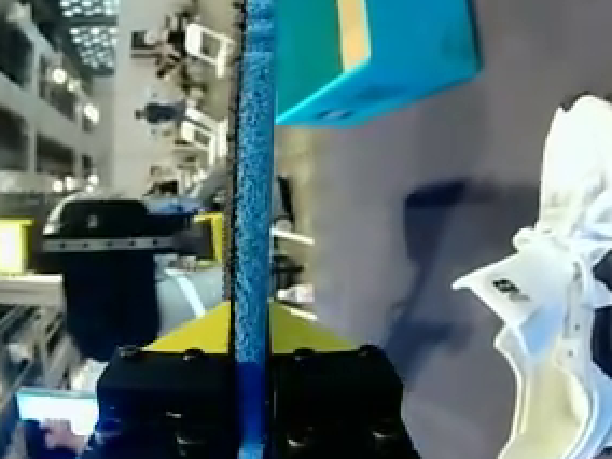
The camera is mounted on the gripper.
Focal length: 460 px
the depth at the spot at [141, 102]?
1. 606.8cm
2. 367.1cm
1
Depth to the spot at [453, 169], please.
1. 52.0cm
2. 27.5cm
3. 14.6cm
1
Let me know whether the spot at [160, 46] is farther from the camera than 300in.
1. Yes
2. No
2
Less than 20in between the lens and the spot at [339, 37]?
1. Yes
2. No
2
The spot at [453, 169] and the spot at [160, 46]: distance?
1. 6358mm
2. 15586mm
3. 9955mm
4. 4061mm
1
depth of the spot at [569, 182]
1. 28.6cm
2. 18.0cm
1
